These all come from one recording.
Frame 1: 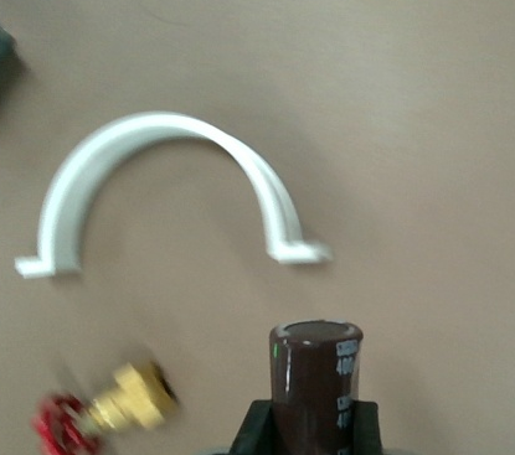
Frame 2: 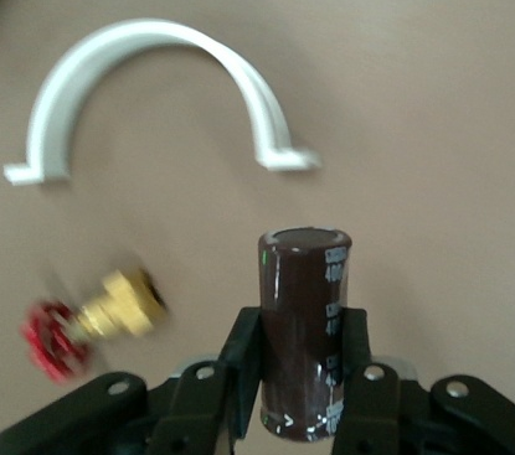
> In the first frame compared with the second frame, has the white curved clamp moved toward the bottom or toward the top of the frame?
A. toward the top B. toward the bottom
B
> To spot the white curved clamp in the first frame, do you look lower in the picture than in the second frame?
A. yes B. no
A
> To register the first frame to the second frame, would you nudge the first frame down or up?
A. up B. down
A
